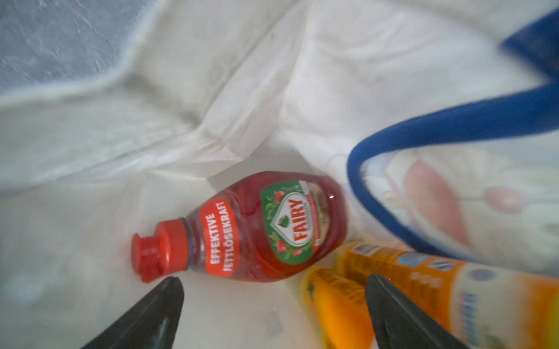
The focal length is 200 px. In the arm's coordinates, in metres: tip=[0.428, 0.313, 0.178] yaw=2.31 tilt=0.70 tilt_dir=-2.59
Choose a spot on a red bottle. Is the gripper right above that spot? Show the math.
Red bottle: pixel (272, 223)
Spot straight below the gripper: (263, 261)
Gap right in the image: about 0.007 m
Gap up in the image: about 0.026 m
Image right, in the arm's axes = (cos(yaw), sin(yaw)) = (cos(2.31), sin(2.31)) = (-0.674, 0.739)
Image up, in the arm's axes = (-sin(yaw), cos(yaw)) = (-0.739, -0.674)
Move = gap right * image right + gap up * image up = 0.007 * (-0.674, 0.739) + 0.026 * (-0.739, -0.674) = (-0.024, -0.012) m
Goal = tip + move = (0.428, 0.313) + (-0.024, -0.012) = (0.404, 0.301) m
Distance to move = sqrt((-0.024)^2 + (-0.012)^2) = 0.027 m
Lined up (within 0.02 m)? 0.027 >= 0.02, so no
